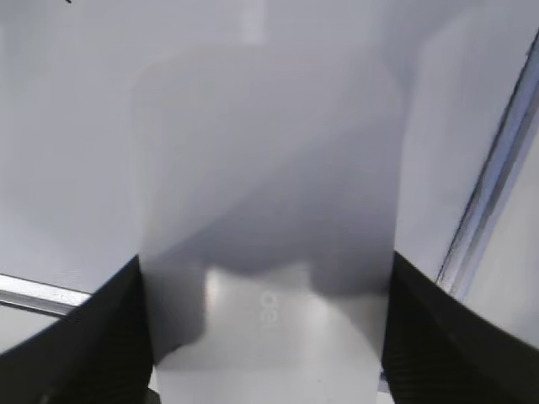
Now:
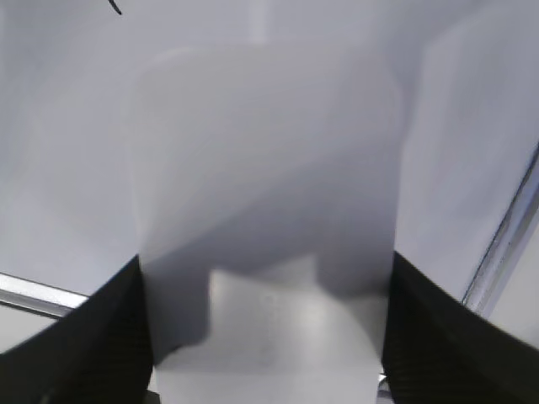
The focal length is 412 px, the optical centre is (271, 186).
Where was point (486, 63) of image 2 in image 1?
[445, 32]
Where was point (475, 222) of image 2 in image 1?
[447, 196]
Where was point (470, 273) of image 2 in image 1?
[446, 248]
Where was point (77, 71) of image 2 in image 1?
[37, 63]
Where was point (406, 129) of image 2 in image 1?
[370, 104]
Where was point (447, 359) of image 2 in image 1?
on the gripper
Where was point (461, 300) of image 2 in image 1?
[439, 276]
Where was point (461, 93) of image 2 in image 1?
[422, 64]
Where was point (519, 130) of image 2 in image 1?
[485, 99]
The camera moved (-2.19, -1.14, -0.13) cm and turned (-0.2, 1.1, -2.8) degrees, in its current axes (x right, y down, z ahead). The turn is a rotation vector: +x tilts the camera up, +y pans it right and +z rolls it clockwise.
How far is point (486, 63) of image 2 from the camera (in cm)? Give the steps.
In image 1: (445, 32)
Lens distortion: small
Corrected for the turn = (445, 32) rotated by (0.2, -1.1, 2.8) degrees = (443, 40)
Shift in x = 443 - 486 = -43 px
Pixels from centre = 443 - 271 = 172 px
Depth = (focal length * move right - pixels from centre * move ahead) / shift = (412 * (-2.19) - 172 * (-0.13)) / (-43) = (-902.28 - (-22.36)) / (-43) = -879.92 / (-43) = 20.5 cm
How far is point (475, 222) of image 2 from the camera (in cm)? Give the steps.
In image 1: (447, 196)
Lens distortion: small
Corrected for the turn = (447, 196) rotated by (0.2, -1.1, 2.8) degrees = (437, 203)
Shift in x = 437 - 475 = -38 px
Pixels from centre = 437 - 271 = 166 px
Depth = (focal length * move right - pixels from centre * move ahead) / shift = (412 * (-2.19) - 166 * (-0.13)) / (-38) = (-902.28 - (-21.58)) / (-38) = -880.7 / (-38) = 23.2 cm
